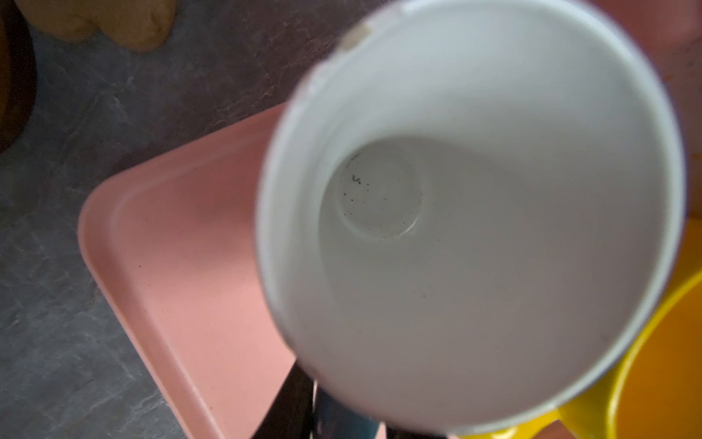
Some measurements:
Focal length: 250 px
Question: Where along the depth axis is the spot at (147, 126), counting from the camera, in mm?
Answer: 138

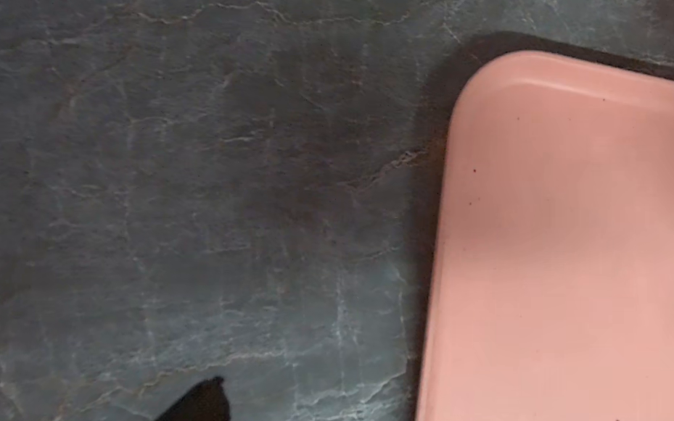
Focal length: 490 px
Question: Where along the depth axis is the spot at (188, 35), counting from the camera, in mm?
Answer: 183

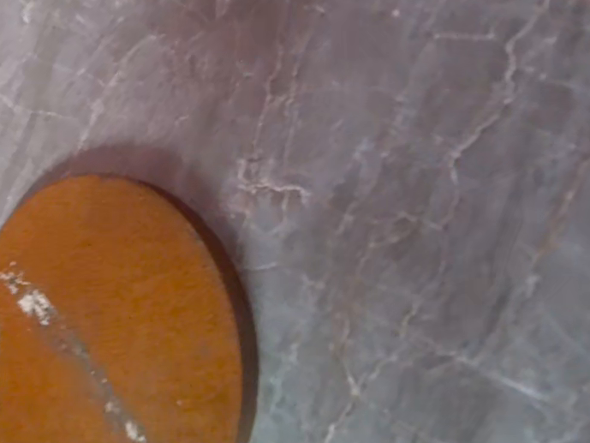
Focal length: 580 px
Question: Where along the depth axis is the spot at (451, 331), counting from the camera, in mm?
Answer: 153

